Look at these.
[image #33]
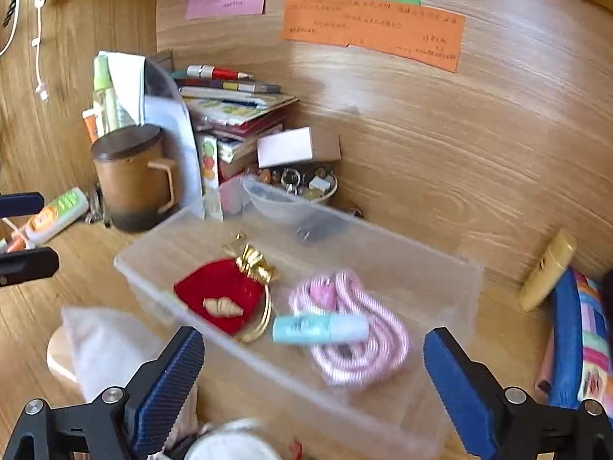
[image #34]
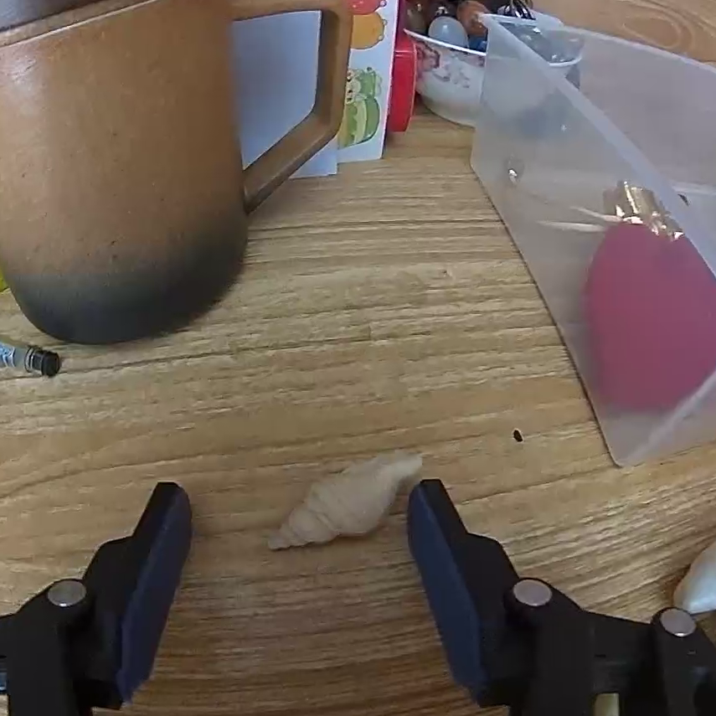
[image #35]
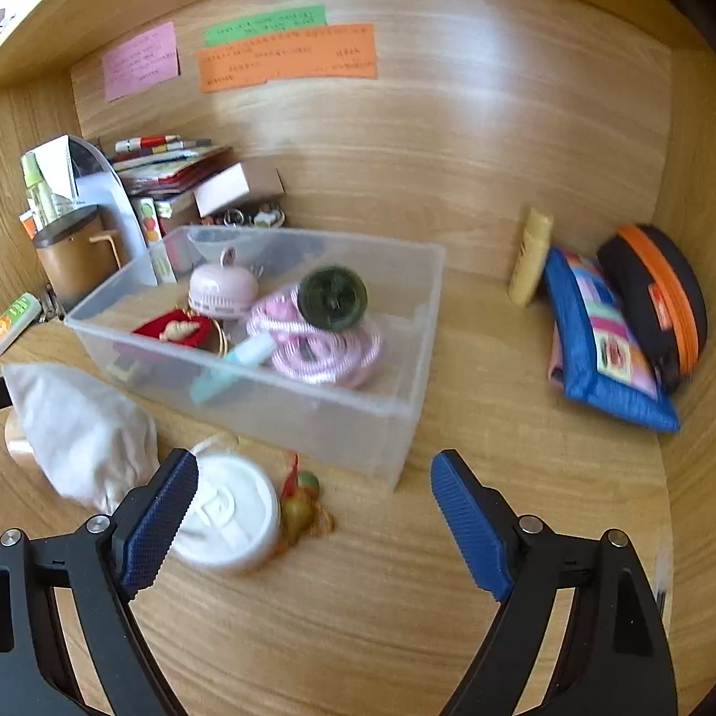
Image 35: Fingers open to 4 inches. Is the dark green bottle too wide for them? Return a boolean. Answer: False
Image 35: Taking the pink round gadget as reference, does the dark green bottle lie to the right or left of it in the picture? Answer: Right
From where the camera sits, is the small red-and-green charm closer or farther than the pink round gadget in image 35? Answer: Closer
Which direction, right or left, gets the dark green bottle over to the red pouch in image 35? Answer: Left
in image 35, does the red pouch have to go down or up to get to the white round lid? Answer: Down
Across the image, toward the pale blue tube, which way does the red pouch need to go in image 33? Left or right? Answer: Right
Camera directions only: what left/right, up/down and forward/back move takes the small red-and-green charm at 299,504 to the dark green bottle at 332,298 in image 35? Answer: 0.7 inches right, 4.5 inches up and 1.0 inches forward
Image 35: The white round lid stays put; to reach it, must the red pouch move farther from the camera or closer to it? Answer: Closer
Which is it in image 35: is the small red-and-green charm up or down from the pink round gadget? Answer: Down
